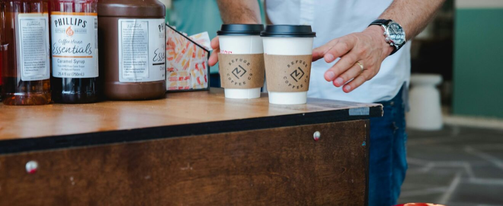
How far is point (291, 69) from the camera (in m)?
0.998
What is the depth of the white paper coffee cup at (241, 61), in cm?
108.7
